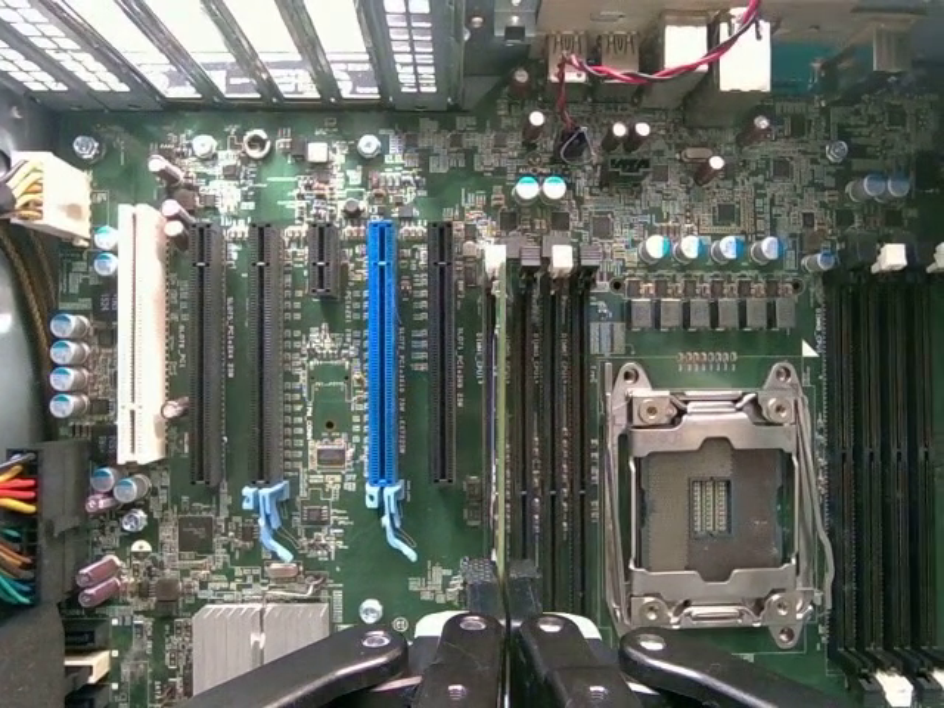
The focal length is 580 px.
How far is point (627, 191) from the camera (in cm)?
21.1
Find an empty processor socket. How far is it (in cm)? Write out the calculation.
Location: (710, 503)
Edge pixels: (712, 626), (715, 389)
Apparent size = √((715 - 712)² + (626 - 389)²) = 237 px
Actual size ≈ 8.4 cm
Distance from the camera = focal length × actual size / apparent size = 580 × 8.4 / 237 = 20.6 cm
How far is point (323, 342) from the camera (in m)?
0.207
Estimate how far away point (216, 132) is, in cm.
20.7
